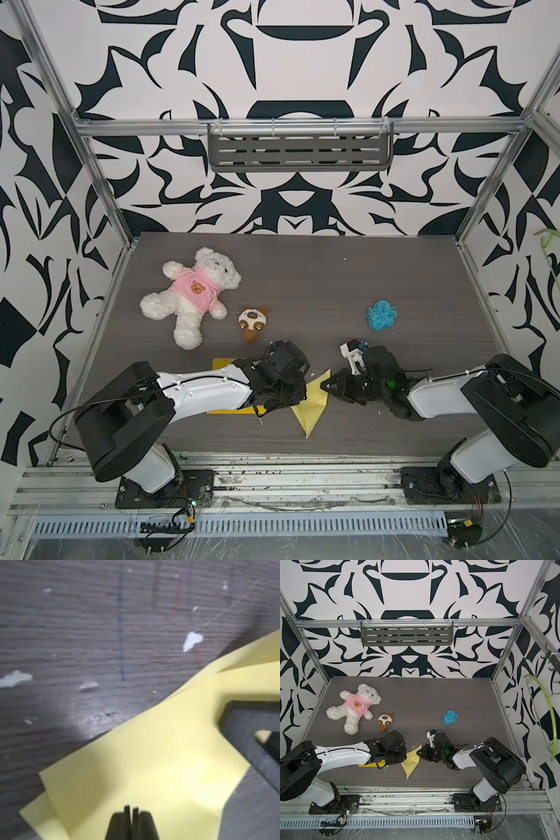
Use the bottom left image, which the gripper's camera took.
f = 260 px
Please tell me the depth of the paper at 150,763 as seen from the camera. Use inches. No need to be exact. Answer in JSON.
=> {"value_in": 5}
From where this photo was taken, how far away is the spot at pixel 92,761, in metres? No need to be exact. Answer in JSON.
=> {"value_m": 0.10}
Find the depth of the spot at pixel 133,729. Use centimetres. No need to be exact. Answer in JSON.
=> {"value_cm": 11}
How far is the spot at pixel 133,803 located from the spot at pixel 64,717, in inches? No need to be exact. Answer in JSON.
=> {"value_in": 2}
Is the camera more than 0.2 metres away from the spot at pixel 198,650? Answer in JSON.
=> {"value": false}
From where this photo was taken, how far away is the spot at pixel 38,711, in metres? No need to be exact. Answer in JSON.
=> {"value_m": 0.09}
